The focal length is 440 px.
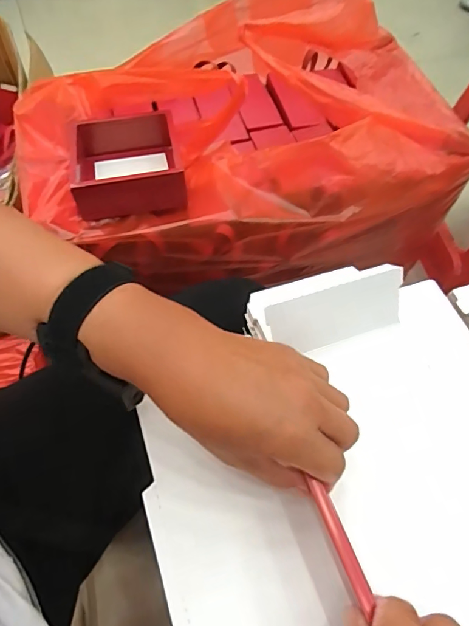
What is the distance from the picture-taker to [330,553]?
0.974 ft

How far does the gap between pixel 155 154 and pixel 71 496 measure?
0.44 m

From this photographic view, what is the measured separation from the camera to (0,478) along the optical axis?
1.165ft

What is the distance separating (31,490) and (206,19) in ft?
2.13

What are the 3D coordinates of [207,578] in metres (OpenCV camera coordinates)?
(-0.018, 0.174, 0.286)

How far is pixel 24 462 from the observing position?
1.196ft

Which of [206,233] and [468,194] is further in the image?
[468,194]

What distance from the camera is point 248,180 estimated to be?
0.56 m

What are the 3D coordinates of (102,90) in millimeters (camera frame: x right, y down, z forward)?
(-171, -289, 567)

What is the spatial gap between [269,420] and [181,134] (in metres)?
0.48

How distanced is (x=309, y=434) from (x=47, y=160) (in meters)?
0.54

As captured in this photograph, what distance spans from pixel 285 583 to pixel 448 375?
208 mm

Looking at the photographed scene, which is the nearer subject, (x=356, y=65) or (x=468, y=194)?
(x=356, y=65)

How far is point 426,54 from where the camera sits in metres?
1.52

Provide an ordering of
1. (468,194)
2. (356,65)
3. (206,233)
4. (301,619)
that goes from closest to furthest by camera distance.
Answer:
(301,619) → (206,233) → (356,65) → (468,194)

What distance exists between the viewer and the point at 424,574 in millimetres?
315

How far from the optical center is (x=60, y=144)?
609 mm

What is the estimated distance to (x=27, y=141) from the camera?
1.980ft

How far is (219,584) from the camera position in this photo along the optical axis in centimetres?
28.4

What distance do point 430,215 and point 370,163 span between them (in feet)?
0.65

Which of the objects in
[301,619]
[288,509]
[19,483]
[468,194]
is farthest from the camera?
[468,194]

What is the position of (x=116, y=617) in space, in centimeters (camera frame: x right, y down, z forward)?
(-18.4, 47.4, 67.8)

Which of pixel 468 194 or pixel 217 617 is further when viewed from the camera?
pixel 468 194
